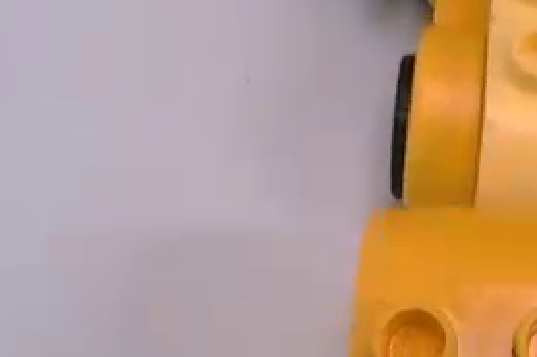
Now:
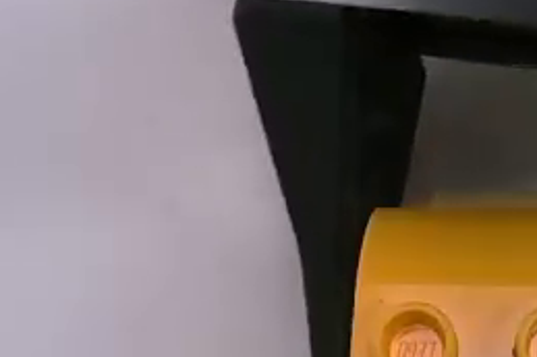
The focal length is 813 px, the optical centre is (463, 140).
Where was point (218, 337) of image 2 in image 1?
out of view
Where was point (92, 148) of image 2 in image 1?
out of view
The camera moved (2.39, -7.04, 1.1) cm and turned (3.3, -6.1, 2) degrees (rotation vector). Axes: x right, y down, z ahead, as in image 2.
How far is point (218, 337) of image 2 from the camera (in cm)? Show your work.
Same point in image 1: out of view, so can't triangulate
Depth by eye ≈ 17.5 cm
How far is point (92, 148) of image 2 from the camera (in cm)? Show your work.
Same point in image 1: out of view, so can't triangulate
Depth by eye ≈ 19.9 cm
